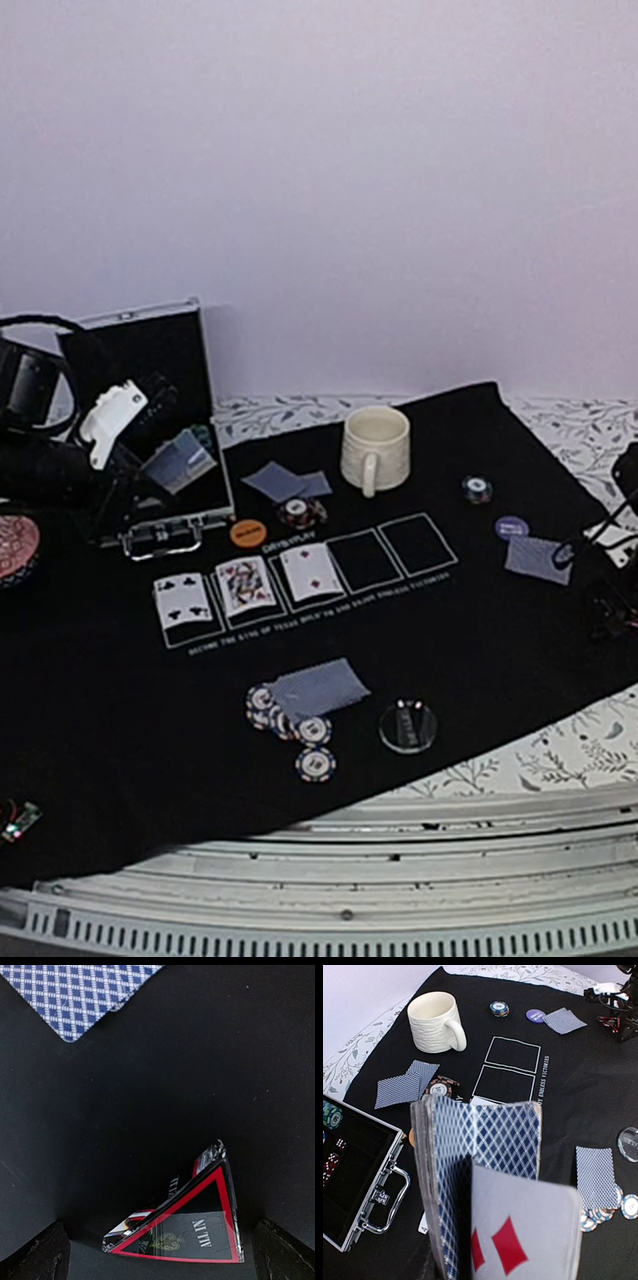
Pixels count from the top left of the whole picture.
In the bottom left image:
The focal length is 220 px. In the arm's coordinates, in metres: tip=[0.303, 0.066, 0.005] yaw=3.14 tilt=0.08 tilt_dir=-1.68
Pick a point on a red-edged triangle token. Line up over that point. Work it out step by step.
Red-edged triangle token: pixel (189, 1231)
Where the gripper would land: (160, 1235)
Offset right in the image ≈ 0.011 m
Offset up in the image ≈ 0.012 m
Image right, in the arm's axes = (cos(yaw), sin(yaw)) = (cos(3.14), sin(3.14)) = (-1.000, 0.002)
Image up, in the arm's axes = (-sin(yaw), cos(yaw)) = (-0.002, -1.000)
Move = offset right · image right + offset up · image up = 0.011 · (-1.000, 0.002) + 0.012 · (-0.002, -1.000) = (-0.011, -0.012) m
Target = tip + move = (0.303, 0.066) + (-0.011, -0.012) = (0.292, 0.054) m
Distance to move = √((-0.011)² + (-0.012)²) = 0.016 m
Already lined up (within 0.02 m)? 0.016 < 0.02, so yes
